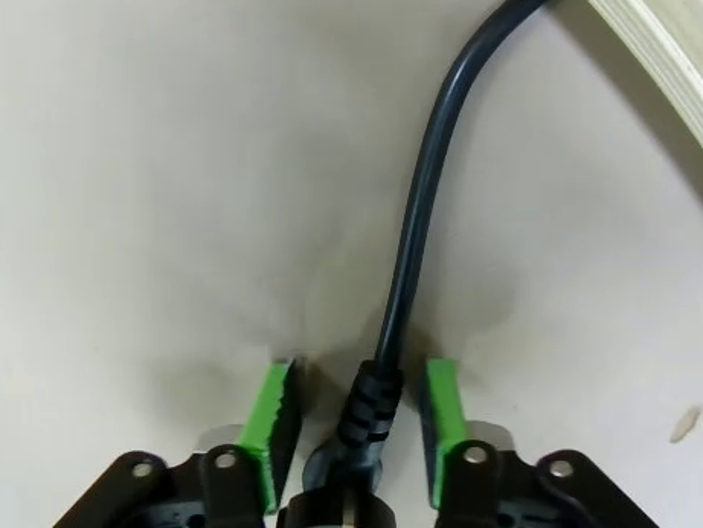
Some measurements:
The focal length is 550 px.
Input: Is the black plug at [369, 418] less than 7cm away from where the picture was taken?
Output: no
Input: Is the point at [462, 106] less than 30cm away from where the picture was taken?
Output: yes
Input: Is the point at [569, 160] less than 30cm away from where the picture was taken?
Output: yes
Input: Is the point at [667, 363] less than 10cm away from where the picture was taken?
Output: no
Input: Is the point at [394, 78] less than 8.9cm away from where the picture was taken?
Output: no
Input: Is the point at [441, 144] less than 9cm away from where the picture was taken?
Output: no
